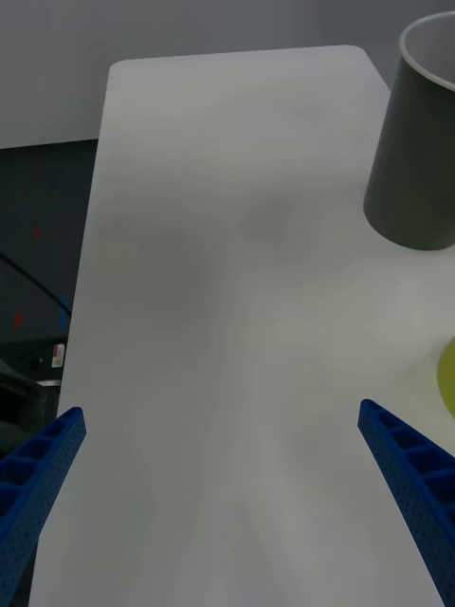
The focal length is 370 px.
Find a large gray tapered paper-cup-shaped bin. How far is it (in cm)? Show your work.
Location: (411, 186)
Opposite edges: (409, 26), (409, 247)
Size in pixels = 247 - 26 = 221 px
Actual size ≈ 26.8 cm
Depth = focal length * actual size / size in pixels = 370 * 26.8 / 221 = 44.9 cm
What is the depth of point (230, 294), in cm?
48.8
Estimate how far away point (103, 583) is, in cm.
31.7
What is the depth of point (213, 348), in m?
0.445
